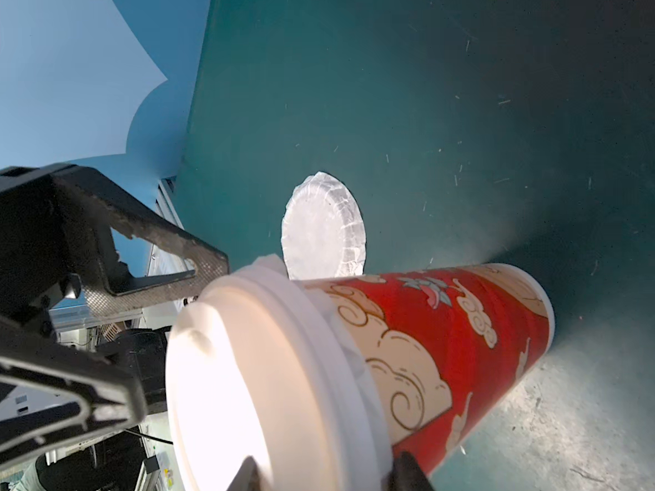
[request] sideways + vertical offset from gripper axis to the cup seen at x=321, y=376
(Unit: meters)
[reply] 0.000 to the left, 0.032 up
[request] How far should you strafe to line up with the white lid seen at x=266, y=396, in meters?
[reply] 0.012 to the left
